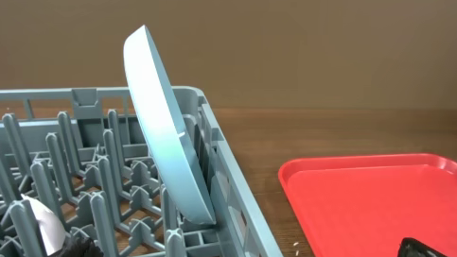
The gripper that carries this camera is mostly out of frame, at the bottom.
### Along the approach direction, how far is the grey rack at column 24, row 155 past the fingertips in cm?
23.9 cm along the approach axis.

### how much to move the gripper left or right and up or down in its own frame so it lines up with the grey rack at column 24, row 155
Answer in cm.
Move 26.2 cm left and 9.3 cm down.

